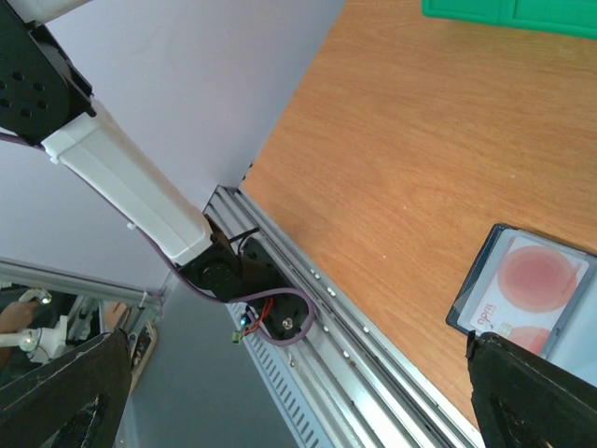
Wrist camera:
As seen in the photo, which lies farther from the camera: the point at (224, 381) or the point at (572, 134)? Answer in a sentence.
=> Comparing how far the point at (224, 381) and the point at (572, 134) are from the camera, the farther is the point at (224, 381).
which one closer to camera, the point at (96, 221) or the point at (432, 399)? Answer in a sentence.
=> Between the point at (432, 399) and the point at (96, 221), the nearer to the camera turns out to be the point at (432, 399).
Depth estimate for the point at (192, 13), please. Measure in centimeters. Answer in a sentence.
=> In this image, the depth of the point at (192, 13) is roughly 62.1 centimetres.
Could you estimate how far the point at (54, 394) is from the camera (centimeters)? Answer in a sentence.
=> From the lens, the point at (54, 394) is about 6.7 centimetres away.
